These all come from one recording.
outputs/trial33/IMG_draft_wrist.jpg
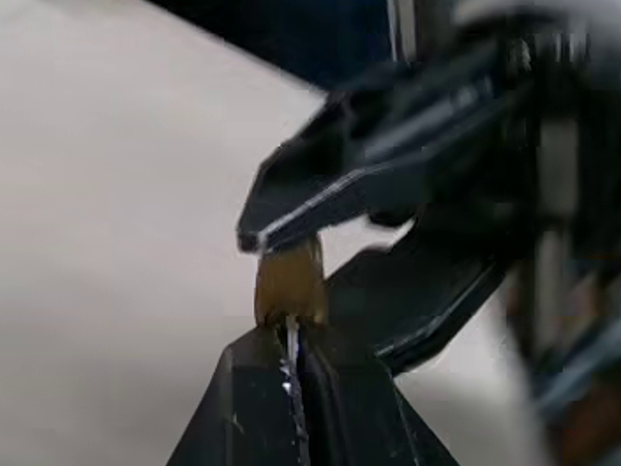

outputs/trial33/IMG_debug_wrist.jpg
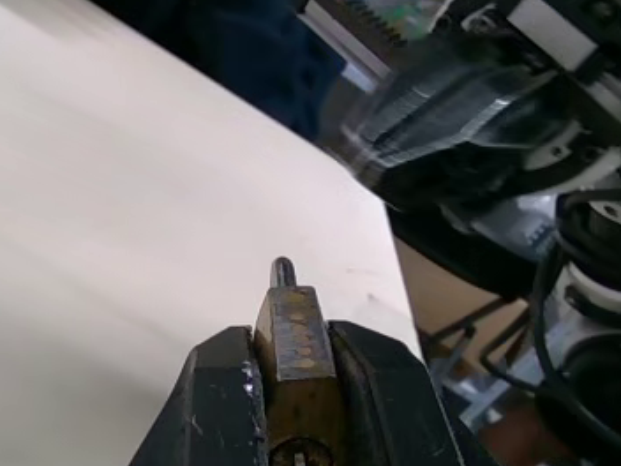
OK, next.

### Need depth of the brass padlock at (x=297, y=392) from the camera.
8.3 cm

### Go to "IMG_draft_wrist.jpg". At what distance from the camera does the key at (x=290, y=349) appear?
8.7 cm

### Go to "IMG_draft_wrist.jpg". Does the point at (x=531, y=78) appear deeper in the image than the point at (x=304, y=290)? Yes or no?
yes

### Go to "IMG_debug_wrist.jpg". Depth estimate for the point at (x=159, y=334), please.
31.4 cm

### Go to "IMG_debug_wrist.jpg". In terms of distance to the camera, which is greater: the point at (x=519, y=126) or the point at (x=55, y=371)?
the point at (x=55, y=371)

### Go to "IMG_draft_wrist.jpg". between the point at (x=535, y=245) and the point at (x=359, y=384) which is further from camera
the point at (x=535, y=245)

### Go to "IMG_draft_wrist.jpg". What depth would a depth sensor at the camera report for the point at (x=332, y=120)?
11.3 cm

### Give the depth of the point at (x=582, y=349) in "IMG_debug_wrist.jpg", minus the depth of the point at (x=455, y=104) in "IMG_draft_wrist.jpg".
21.3 cm

